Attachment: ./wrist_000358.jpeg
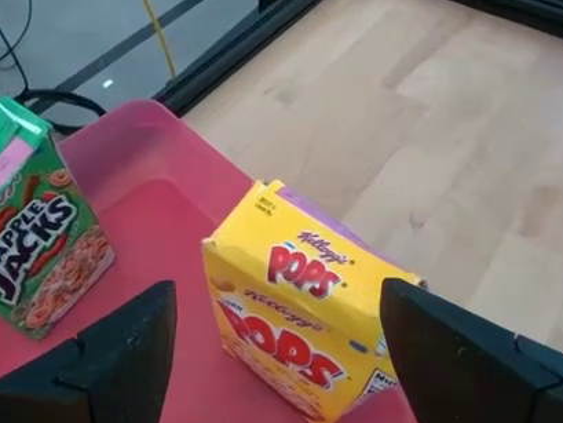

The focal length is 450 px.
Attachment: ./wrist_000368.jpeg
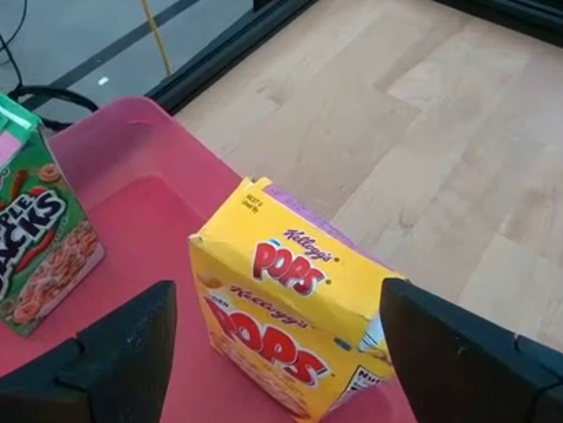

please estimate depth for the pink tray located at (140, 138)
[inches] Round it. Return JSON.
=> {"answer_in": 12}
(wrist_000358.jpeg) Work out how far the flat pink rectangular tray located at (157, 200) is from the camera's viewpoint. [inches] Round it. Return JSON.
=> {"answer_in": 12}
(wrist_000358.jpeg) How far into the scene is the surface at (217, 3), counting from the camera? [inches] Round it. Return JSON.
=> {"answer_in": 77}
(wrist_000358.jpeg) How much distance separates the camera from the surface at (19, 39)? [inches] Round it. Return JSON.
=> {"answer_in": 70}
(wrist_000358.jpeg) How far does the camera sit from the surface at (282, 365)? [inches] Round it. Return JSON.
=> {"answer_in": 8}
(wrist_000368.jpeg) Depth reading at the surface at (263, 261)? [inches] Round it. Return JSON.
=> {"answer_in": 6}
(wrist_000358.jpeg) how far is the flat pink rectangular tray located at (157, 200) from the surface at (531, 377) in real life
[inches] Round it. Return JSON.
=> {"answer_in": 11}
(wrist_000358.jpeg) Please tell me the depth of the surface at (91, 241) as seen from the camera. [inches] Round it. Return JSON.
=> {"answer_in": 10}
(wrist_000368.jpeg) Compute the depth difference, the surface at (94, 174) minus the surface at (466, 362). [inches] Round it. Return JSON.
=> {"answer_in": 9}
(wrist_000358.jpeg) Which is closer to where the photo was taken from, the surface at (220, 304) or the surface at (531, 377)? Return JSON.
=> {"answer": "surface at (531, 377)"}
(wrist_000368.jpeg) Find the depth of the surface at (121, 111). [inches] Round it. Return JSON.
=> {"answer_in": 11}
